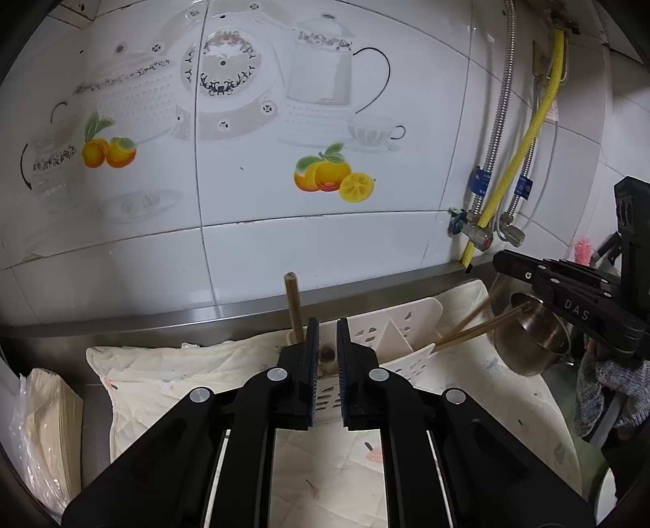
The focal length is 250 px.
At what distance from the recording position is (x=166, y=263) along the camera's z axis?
23.8 cm

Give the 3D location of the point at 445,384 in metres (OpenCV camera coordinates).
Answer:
(0.192, 0.199, 0.343)

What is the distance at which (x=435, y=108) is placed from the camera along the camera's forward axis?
254 millimetres

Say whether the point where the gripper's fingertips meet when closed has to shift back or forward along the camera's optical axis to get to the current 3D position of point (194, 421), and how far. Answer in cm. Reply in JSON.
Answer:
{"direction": "back", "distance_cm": 8.0}

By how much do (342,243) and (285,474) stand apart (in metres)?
0.30

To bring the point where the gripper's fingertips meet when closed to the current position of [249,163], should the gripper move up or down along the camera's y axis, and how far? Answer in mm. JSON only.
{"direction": "up", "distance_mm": 130}

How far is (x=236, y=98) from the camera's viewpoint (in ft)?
0.59

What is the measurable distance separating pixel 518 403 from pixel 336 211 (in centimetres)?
45.2

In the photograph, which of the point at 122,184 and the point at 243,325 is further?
the point at 243,325

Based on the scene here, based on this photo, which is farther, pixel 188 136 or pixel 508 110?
pixel 508 110

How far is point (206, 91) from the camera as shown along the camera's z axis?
6.43 inches

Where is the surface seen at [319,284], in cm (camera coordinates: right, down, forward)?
(-1.2, 3.1, 34.5)

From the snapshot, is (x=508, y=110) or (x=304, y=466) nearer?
(x=304, y=466)

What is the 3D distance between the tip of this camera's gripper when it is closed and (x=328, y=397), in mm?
150

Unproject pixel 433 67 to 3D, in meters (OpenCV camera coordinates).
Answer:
(0.130, -0.241, 0.218)

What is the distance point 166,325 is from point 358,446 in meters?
0.28

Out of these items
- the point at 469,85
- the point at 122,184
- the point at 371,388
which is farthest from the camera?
the point at 469,85

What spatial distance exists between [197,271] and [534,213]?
0.68 metres

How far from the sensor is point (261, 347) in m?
0.30

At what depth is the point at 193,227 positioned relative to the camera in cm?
23.1

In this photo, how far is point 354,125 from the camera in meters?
0.24

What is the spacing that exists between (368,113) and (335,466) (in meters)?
0.41

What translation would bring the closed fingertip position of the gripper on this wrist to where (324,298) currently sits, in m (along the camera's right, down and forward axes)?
(-0.004, 0.013, 0.205)

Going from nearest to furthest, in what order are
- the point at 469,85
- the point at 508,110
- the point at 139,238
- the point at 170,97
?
1. the point at 170,97
2. the point at 139,238
3. the point at 469,85
4. the point at 508,110

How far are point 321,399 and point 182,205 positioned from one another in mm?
244

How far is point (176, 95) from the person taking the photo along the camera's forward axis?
0.501ft

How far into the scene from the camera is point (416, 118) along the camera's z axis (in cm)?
25.5
